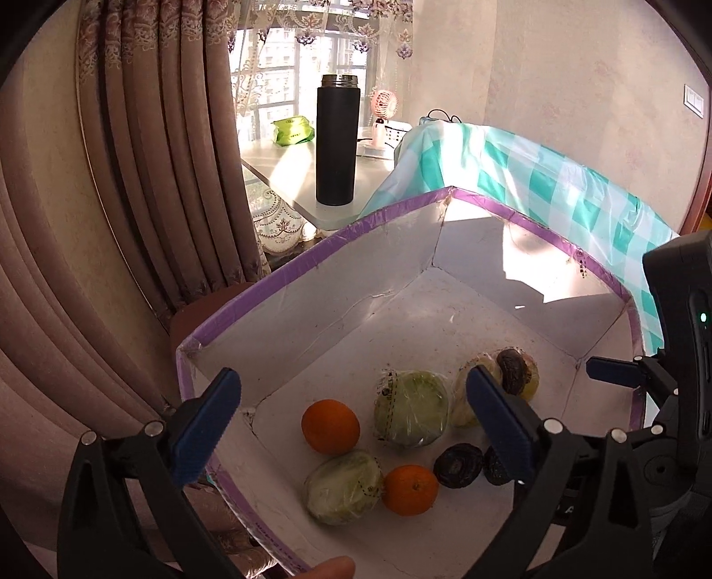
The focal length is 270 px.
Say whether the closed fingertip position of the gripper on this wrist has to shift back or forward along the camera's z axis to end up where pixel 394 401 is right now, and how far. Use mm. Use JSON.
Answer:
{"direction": "forward", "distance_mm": 56}

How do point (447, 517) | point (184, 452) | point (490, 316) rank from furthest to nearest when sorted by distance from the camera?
point (490, 316) → point (447, 517) → point (184, 452)

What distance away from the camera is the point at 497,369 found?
0.620 ft

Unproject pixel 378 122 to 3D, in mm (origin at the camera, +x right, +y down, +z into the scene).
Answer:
(68, -499, 694)

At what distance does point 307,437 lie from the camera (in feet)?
0.599

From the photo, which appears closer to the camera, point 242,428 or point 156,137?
point 242,428

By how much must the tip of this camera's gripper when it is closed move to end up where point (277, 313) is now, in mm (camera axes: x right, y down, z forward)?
(-55, -20, 59)

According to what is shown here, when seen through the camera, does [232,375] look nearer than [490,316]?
Yes

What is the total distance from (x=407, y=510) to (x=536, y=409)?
16.5 cm

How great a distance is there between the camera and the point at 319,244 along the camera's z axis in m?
0.194

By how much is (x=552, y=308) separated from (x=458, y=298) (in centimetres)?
11.8

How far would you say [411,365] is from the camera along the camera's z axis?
0.257m

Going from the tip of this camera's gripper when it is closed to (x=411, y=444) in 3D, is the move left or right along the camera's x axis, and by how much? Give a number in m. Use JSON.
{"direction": "right", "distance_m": 0.043}

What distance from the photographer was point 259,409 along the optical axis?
0.716 feet

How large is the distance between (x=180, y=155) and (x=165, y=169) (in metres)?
0.045

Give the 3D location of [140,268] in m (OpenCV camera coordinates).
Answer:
(-0.546, -0.061, 0.540)

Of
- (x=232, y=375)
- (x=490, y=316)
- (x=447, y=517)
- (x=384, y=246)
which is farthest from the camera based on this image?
(x=490, y=316)

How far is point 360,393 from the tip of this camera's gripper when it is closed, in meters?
0.119

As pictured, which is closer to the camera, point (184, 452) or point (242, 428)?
point (184, 452)

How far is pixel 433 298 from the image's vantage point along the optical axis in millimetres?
316

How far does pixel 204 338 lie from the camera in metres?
0.142

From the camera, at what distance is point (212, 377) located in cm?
15.8

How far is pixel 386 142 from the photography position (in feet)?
2.410

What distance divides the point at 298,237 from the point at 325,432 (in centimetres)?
112.8

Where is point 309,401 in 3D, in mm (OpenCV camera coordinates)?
(-41, 97, 228)

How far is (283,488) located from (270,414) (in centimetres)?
7.6

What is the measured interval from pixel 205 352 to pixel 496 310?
30.8 cm
